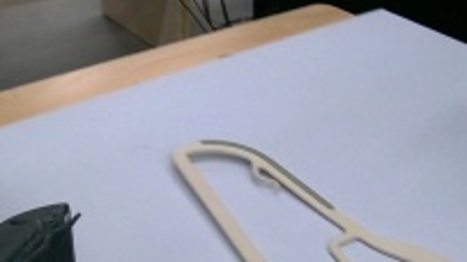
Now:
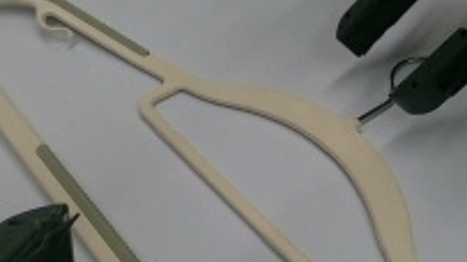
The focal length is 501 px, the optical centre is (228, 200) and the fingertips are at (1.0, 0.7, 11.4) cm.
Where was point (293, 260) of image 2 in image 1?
out of view
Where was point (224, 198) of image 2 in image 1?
out of view
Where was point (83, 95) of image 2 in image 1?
[289, 232]
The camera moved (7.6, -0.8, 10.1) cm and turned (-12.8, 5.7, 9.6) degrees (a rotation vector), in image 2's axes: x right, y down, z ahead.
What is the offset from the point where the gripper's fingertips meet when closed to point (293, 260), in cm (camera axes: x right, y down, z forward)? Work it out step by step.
Same point in image 1: out of view, so can't triangulate
Depth ≈ 19.2 cm
Right of the camera = (x - centre x) · depth / focal length = (293 - 228) · 19.2 / 501 = 2.5 cm
Down from the camera = (y - centre y) · depth / focal length = (260 - 200) · 19.2 / 501 = 2.3 cm
Offset = (right, down, depth) - fingertips = (2.5, 2.3, 19.2) - (1.0, 0.7, 11.4) = (1.5, 1.6, 7.8) cm
Between the fingers? no
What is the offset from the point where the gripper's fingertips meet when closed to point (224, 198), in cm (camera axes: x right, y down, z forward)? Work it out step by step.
Same point in image 1: out of view, so can't triangulate
Depth ≈ 21.0 cm
Right of the camera = (x - centre x) · depth / focal length = (224 - 228) · 21.0 / 501 = -0.2 cm
Down from the camera = (y - centre y) · depth / focal length = (198 - 200) · 21.0 / 501 = -0.1 cm
Offset = (right, down, depth) - fingertips = (-0.2, -0.1, 21.0) - (1.0, 0.7, 11.4) = (-1.2, -0.8, 9.6) cm
Between the fingers? no
